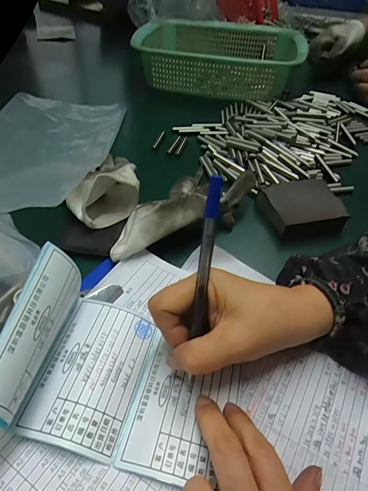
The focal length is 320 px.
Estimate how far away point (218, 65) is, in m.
0.552
